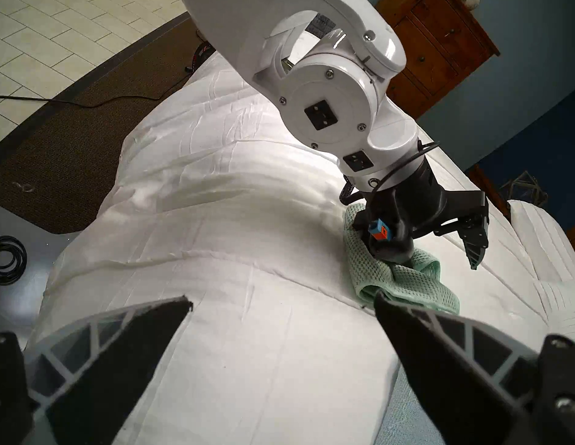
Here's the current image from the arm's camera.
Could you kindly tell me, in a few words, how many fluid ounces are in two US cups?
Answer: 16 US fluid ounces.
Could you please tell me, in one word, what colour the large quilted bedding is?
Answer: White
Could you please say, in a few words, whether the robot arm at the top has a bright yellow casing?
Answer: No, its casing is white.
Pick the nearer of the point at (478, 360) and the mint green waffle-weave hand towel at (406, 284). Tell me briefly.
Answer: Going with the point at (478, 360).
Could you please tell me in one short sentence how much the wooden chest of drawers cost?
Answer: I'm afraid the photo can't tell me its price.
